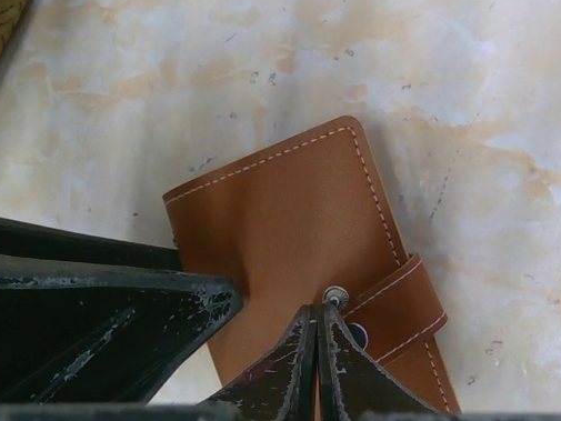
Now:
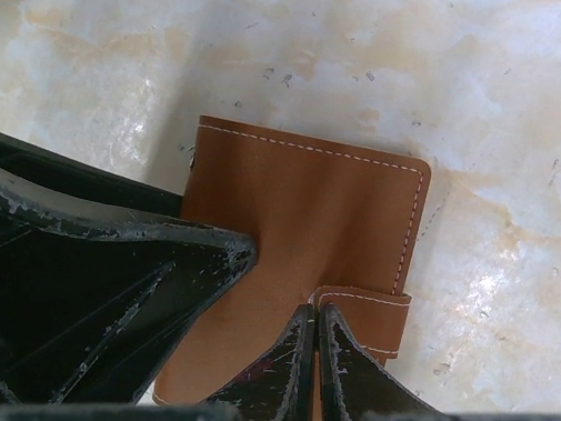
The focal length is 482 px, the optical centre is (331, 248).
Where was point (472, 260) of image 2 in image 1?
[501, 218]
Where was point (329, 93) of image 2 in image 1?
[314, 81]
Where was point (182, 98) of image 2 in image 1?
[184, 122]
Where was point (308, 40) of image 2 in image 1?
[283, 35]
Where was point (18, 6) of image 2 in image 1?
[45, 80]
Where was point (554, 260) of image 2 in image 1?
out of view
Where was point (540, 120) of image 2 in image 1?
[542, 46]
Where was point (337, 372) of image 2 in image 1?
on the gripper
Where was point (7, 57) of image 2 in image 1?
[43, 125]
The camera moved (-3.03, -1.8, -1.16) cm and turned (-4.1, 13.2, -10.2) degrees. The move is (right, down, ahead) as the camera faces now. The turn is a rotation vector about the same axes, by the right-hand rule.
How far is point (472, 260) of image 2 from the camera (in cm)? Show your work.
In image 1: (501, 218)
Lens distortion: small
Without the rotation = (501, 218) rotated by (4.1, -13.2, 10.2) degrees = (390, 205)
Shift in x = 390 - 472 = -82 px
Pixels from centre = 390 - 331 = 59 px
Depth = (focal length * move right - pixels from centre * move ahead) / shift = (482 * (-3.03) - 59 * (-1.16)) / (-82) = (-1460.46 - (-68.44)) / (-82) = -1392.02 / (-82) = 17.0 cm
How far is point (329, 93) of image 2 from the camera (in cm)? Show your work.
In image 1: (314, 81)
Lens distortion: small
Without the rotation = (314, 81) rotated by (4.1, -13.2, 10.2) degrees = (234, 25)
Shift in x = 234 - 329 = -95 px
Pixels from centre = 234 - 331 = -97 px
Depth = (focal length * move right - pixels from centre * move ahead) / shift = (482 * (-3.03) - (-97) * (-1.16)) / (-95) = (-1460.46 - 112.52) / (-95) = -1572.98 / (-95) = 16.6 cm
